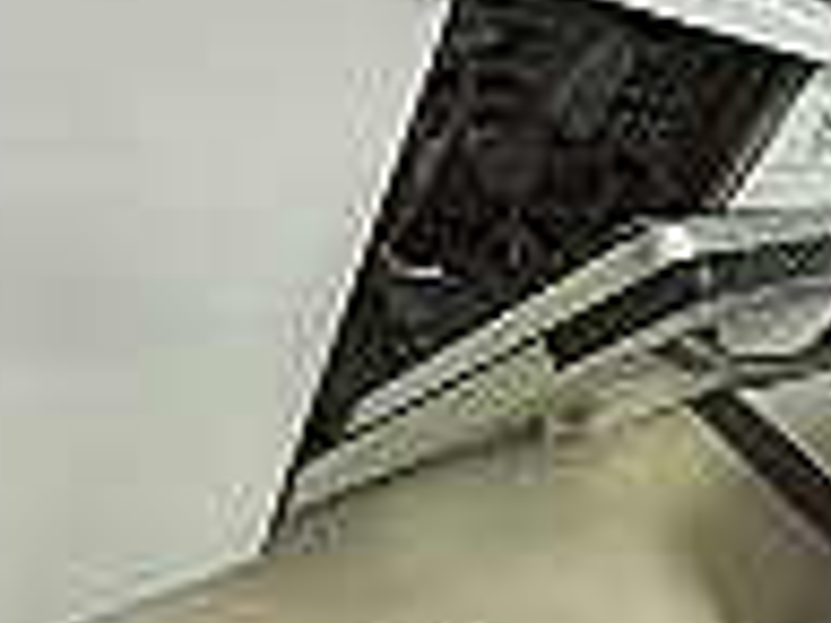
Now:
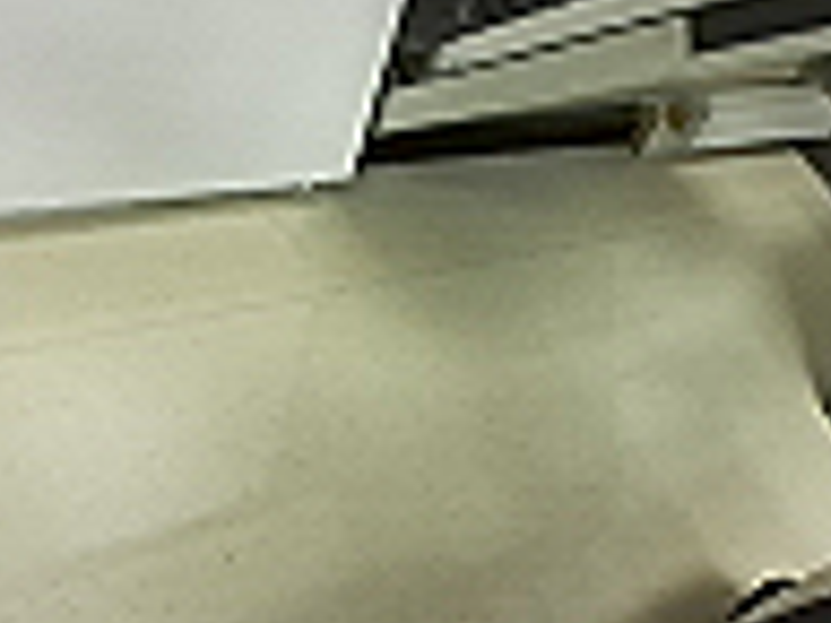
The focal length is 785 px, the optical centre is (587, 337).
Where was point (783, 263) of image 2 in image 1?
[694, 526]
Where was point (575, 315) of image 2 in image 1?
out of view
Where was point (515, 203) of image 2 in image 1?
[426, 526]
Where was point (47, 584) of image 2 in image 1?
out of view
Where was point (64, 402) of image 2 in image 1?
out of view
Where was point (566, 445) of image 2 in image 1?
out of view
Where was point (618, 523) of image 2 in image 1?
out of view
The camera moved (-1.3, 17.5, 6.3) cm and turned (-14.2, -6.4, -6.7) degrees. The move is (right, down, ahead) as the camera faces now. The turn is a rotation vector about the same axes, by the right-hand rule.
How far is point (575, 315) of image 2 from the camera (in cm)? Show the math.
Match in image 1: out of view, so can't triangulate
Depth by eye: about 120.8 cm
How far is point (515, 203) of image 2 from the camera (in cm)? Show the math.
Match in image 1: (426, 526)
Lens distortion: small
Without the rotation = (426, 526) rotated by (14.2, 6.4, 6.7) degrees = (510, 313)
Disparity in y = 313 - 203 = 110 px
Pixels from centre = 313 - 337 = -24 px
Depth = (focal length * move down - pixels from centre * move ahead) / disparity = (785 * 17.5 - (-24) * 6.3) / 110 = (13737.5 - (-151.2)) / 110 = 13888.7 / 110 = 126.3 cm
